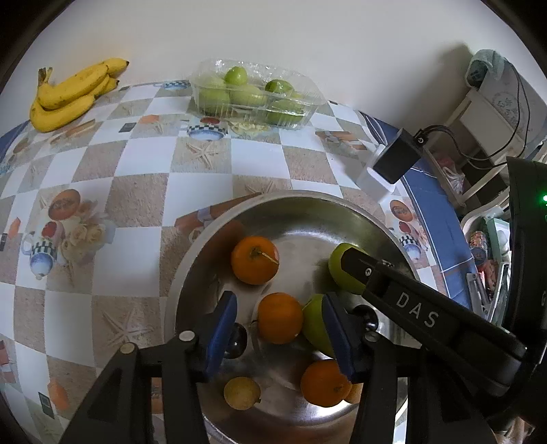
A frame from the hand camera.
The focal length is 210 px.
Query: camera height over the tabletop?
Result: 0.167m.
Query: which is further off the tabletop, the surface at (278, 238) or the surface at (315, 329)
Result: The surface at (315, 329).
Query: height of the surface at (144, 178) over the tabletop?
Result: 0.000m.
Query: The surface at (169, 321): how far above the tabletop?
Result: 0.032m.
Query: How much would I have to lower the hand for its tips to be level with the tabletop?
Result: 0.040m.
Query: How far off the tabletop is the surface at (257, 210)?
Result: 0.027m.
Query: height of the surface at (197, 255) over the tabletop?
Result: 0.032m.
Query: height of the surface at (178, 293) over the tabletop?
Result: 0.032m.
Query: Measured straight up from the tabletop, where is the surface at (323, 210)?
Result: 0.023m.
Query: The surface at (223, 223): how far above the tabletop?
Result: 0.032m.
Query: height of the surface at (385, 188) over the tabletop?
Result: 0.025m.
